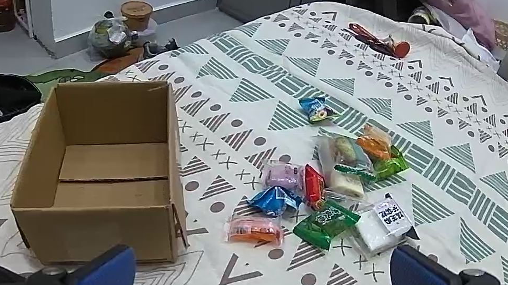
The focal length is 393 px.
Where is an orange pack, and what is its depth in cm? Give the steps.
Location: (255, 230)
Edges: (228, 229), (283, 231)
Apparent span = √((283 − 228)² + (231 − 229)²) = 55 px
Actual span ≈ 6.0 cm
Distance from the camera = focal length × actual span / apparent span = 393 × 6.0 / 55 = 42.9 cm
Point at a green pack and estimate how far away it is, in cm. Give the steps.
Location: (324, 223)
Edges: (307, 242), (344, 208)
Apparent span = √((344 − 307)² + (242 − 208)²) = 50 px
Actual span ≈ 5.5 cm
Distance from the camera = focal length × actual span / apparent span = 393 × 5.5 / 50 = 43.2 cm
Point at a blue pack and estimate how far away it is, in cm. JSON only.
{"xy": [273, 200], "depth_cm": 43.6}
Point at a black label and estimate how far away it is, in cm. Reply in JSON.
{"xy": [383, 224], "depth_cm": 42.2}
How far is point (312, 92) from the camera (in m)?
0.658
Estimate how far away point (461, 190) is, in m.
0.521
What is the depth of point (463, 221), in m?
0.476
